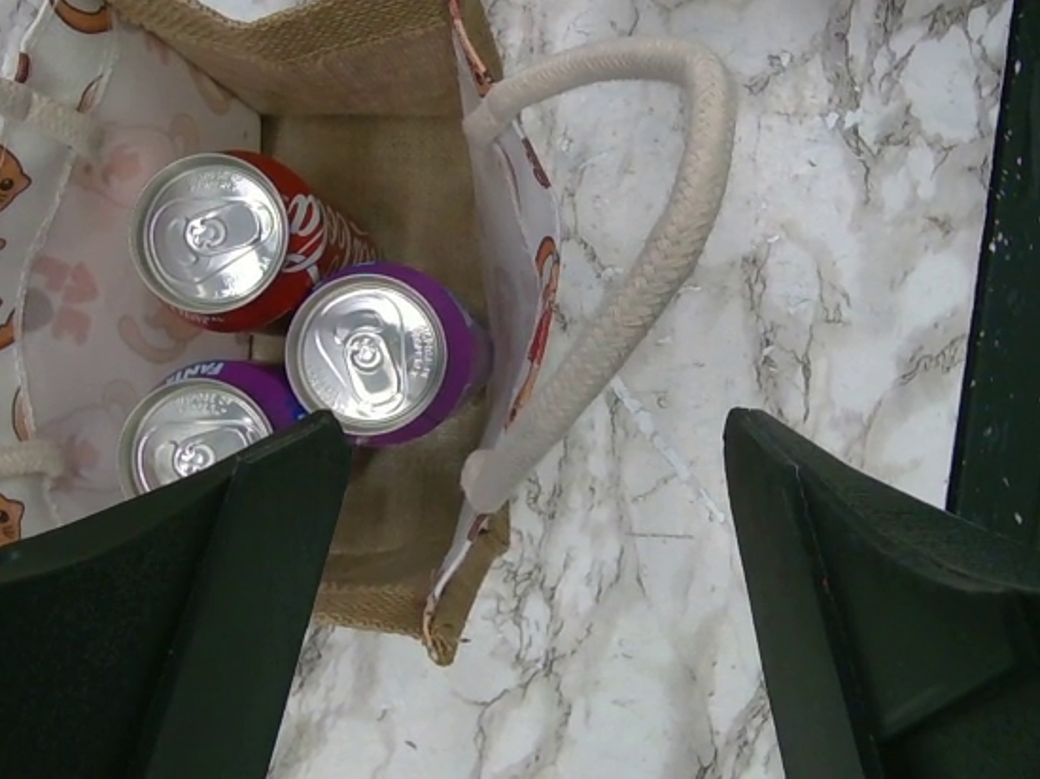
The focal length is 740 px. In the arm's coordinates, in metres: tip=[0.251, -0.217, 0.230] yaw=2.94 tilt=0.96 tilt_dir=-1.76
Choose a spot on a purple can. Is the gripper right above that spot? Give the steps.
Purple can: pixel (384, 352)
Spot straight below the gripper: (536, 426)
Gap right in the picture ≈ -0.055 m
Gap up in the picture ≈ 0.021 m
Picture right, in the arm's axes = (cos(yaw), sin(yaw)) = (cos(2.94), sin(2.94)) = (-0.980, 0.200)
Picture up, in the arm's axes = (-sin(yaw), cos(yaw)) = (-0.200, -0.980)
Move = gap right * picture right + gap up * picture up = -0.055 * (-0.980, 0.200) + 0.021 * (-0.200, -0.980) = (0.050, -0.032) m
Goal = tip + move = (0.251, -0.217) + (0.050, -0.032) = (0.301, -0.249) m
Length of the move = sqrt(0.050^2 + (-0.032)^2) = 0.059 m
Lined up (within 0.02 m)? 0.059 >= 0.02, so no
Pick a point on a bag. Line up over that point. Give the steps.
Bag: pixel (381, 97)
Spot straight below the gripper: (536, 426)
Gap right in the picture ≈ -0.068 m
Gap up in the picture ≈ 0.125 m
Picture right, in the arm's axes = (cos(yaw), sin(yaw)) = (cos(2.94), sin(2.94)) = (-0.980, 0.200)
Picture up, in the arm's axes = (-sin(yaw), cos(yaw)) = (-0.200, -0.980)
Move = gap right * picture right + gap up * picture up = -0.068 * (-0.980, 0.200) + 0.125 * (-0.200, -0.980) = (0.042, -0.136) m
Goal = tip + move = (0.251, -0.217) + (0.042, -0.136) = (0.293, -0.353) m
Length of the move = sqrt(0.042^2 + (-0.136)^2) = 0.142 m
Lined up to begin with (within 0.02 m)? 0.142 >= 0.02, so no
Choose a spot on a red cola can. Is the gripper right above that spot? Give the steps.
Red cola can: pixel (233, 239)
Spot straight below the gripper: (536, 426)
Gap right in the picture ≈ -0.106 m
Gap up in the picture ≈ 0.059 m
Picture right, in the arm's axes = (cos(yaw), sin(yaw)) = (cos(2.94), sin(2.94)) = (-0.980, 0.200)
Picture up, in the arm's axes = (-sin(yaw), cos(yaw)) = (-0.200, -0.980)
Move = gap right * picture right + gap up * picture up = -0.106 * (-0.980, 0.200) + 0.059 * (-0.200, -0.980) = (0.092, -0.079) m
Goal = tip + move = (0.251, -0.217) + (0.092, -0.079) = (0.343, -0.296) m
Length of the move = sqrt(0.092^2 + (-0.079)^2) = 0.121 m
Lined up (within 0.02 m)? 0.121 >= 0.02, so no
